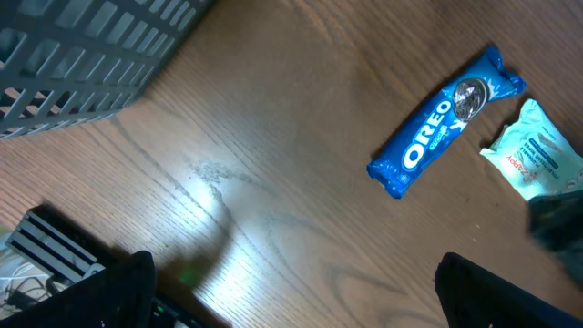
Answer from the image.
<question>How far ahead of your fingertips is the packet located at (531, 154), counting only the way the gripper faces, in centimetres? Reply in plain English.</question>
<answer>Counting only the direction the gripper points, the packet located at (531, 154) is ahead of the jaw tips by 26.0 centimetres.</answer>
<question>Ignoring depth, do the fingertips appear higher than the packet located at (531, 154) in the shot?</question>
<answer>No.</answer>
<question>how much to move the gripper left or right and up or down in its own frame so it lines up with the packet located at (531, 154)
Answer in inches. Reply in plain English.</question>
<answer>To center the packet located at (531, 154) on the tool axis, the gripper moves 11.6 inches to the right and 3.0 inches down.</answer>
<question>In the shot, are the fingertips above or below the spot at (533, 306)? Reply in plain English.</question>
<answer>The fingertips appear above the spot at (533, 306) in the shot.</answer>
